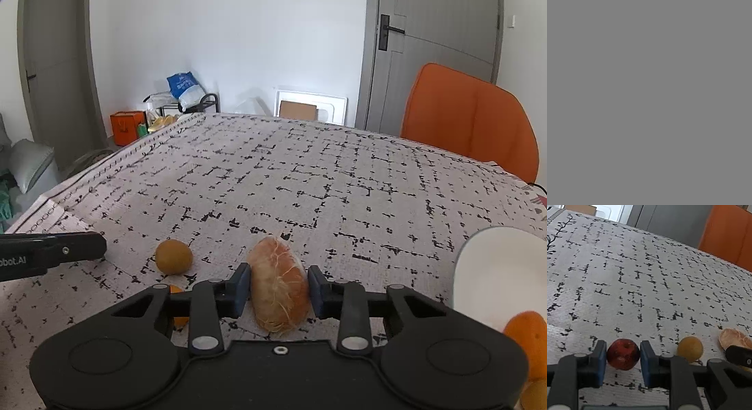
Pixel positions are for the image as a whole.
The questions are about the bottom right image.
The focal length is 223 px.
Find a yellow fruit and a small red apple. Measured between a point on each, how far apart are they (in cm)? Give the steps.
Yellow fruit: at (689, 349), depth ≈ 19.4 cm
Small red apple: at (623, 353), depth ≈ 13.7 cm
Difference in the image plane ≈ 6.2 cm
Depth difference = 19.4 − 13.7 = 5.7 cm
Straight-line distance = √(difference in the image plane² + depth difference²) = √(6.2² + 5.7²) = 8.4 cm
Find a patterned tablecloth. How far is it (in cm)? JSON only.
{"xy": [627, 278], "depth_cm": 28.8}
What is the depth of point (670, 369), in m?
0.091
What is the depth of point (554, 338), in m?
0.174
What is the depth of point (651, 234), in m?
0.488
